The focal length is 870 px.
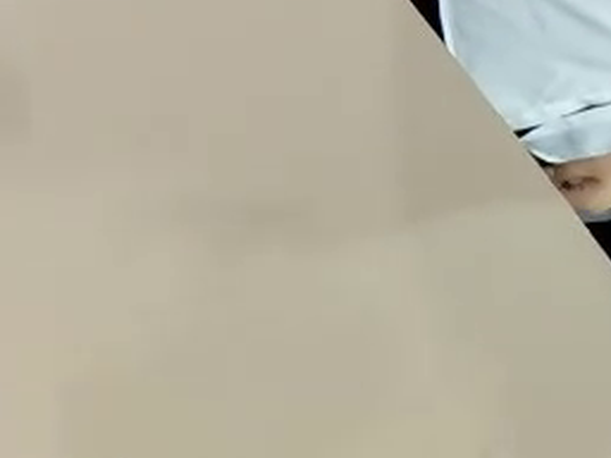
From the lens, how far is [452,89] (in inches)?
22.76

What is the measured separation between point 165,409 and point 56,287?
0.250ft

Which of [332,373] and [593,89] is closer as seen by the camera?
[332,373]

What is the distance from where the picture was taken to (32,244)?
0.313m

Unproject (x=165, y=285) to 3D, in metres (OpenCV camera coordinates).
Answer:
(-0.059, 0.024, 0.365)

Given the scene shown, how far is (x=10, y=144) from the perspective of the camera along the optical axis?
1.010 feet

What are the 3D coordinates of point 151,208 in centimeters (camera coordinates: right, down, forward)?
(-6.5, -0.9, 36.1)

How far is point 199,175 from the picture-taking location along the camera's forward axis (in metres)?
0.385

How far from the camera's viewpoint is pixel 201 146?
1.267 feet

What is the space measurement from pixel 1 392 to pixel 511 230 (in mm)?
438

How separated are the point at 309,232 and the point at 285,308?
0.043 meters

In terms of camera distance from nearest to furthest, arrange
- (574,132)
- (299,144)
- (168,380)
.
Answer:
(168,380) < (299,144) < (574,132)

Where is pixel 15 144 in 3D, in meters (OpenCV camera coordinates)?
(-0.108, -0.031, 0.309)

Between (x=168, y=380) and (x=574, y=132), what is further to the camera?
(x=574, y=132)

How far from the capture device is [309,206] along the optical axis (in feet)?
1.465

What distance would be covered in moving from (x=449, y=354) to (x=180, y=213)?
250 millimetres

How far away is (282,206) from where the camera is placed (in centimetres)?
43.0

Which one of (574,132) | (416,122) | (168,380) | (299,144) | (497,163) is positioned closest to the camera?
(168,380)

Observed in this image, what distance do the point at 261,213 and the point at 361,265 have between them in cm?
8.7

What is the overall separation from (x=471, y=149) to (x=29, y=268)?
36.4 centimetres

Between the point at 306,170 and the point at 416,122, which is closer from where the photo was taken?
the point at 306,170

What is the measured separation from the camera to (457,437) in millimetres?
561

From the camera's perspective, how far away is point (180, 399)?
1.204 feet
